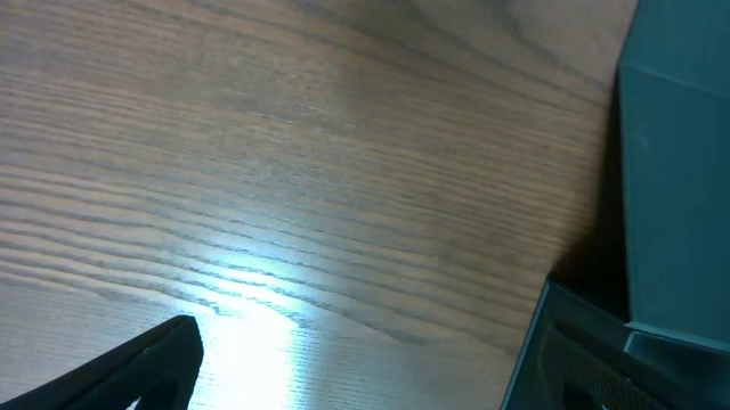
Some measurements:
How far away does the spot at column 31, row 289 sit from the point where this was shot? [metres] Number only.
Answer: 0.253
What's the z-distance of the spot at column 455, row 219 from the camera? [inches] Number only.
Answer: 10.6
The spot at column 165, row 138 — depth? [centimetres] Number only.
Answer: 24.6
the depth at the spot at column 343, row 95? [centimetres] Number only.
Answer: 25.1
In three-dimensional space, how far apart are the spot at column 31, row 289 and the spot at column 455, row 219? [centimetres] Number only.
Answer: 30.1
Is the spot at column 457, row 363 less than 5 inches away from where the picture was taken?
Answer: No.
